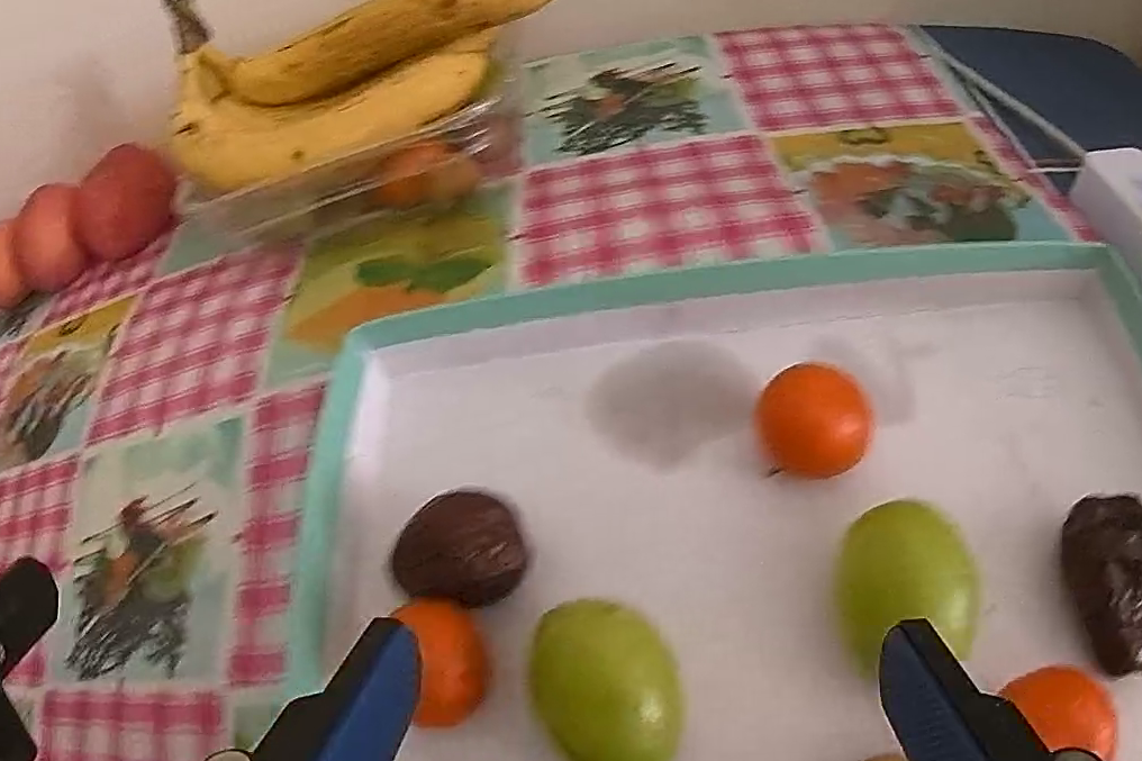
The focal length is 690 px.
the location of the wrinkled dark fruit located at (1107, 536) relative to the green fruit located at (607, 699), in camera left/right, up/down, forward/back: 5 inches to the right, 1 inch up and 0 inches forward
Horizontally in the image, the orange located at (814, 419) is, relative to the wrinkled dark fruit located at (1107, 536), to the left.
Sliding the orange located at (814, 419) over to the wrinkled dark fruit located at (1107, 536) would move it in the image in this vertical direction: down.
